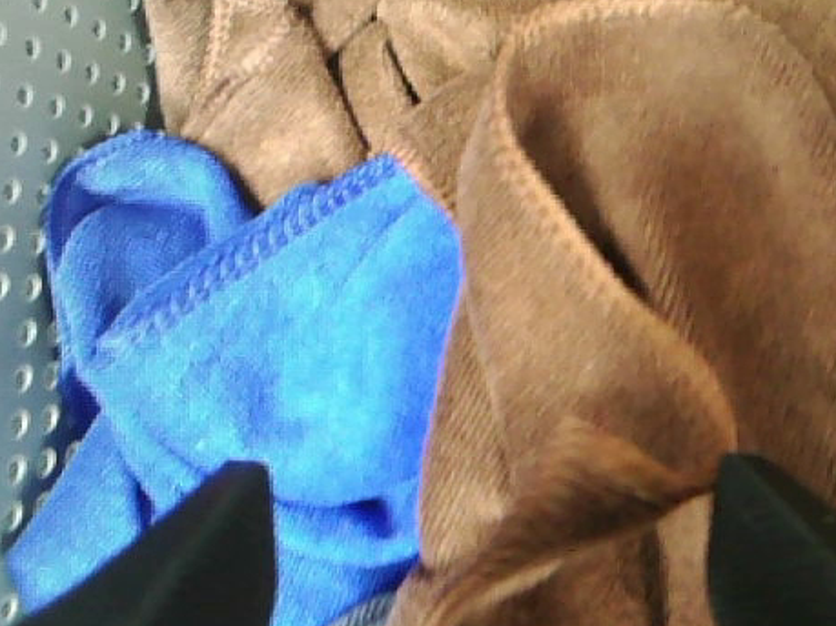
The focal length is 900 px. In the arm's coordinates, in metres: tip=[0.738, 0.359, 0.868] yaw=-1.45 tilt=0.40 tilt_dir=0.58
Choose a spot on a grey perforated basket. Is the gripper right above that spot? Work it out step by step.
Grey perforated basket: at (28, 35)
Spot straight below the gripper: (494, 510)
Error right in the image ≈ -0.107 m
Error up in the image ≈ 0.081 m
Image right, in the arm's axes = (cos(yaw), sin(yaw)) = (cos(-1.45), sin(-1.45)) = (0.121, -0.993)
Image up, in the arm's axes = (-sin(yaw), cos(yaw)) = (0.993, 0.121)
Move = error right × image right + error up × image up = -0.107 × (0.121, -0.993) + 0.081 × (0.993, 0.121) = (0.067, 0.116) m
Target = tip + move = (0.738, 0.359) + (0.067, 0.116) = (0.805, 0.475) m
Distance to move = √(0.067² + 0.116²) = 0.134 m
Lined up (within 0.02 m)? 0.134 ≥ 0.02, so no
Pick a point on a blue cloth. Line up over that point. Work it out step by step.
Blue cloth: at (275, 339)
Spot straight below the gripper: (494, 510)
Error right in the image ≈ -0.058 m
Error up in the image ≈ 0.019 m
Image right, in the arm's axes = (cos(yaw), sin(yaw)) = (cos(-1.45), sin(-1.45)) = (0.121, -0.993)
Image up, in the arm's axes = (-sin(yaw), cos(yaw)) = (0.993, 0.121)
Move = error right × image right + error up × image up = -0.058 × (0.121, -0.993) + 0.019 × (0.993, 0.121) = (0.012, 0.060) m
Target = tip + move = (0.738, 0.359) + (0.012, 0.060) = (0.750, 0.419) m
Distance to move = √(0.012² + 0.060²) = 0.061 m
Lined up to begin with (within 0.02 m)? 0.061 ≥ 0.02, so no
